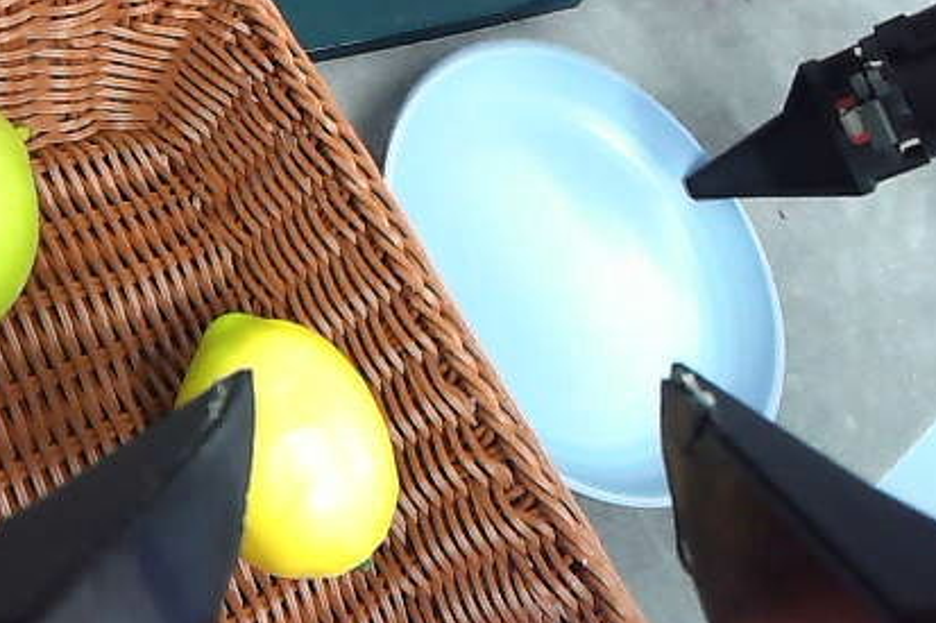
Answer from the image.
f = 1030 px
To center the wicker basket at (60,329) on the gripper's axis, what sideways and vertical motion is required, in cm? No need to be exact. 12 left and 8 down
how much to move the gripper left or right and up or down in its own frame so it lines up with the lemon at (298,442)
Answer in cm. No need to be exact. 4 left and 9 down
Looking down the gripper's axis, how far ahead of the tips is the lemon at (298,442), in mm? 121
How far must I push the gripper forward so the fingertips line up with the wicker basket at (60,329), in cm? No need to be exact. 17
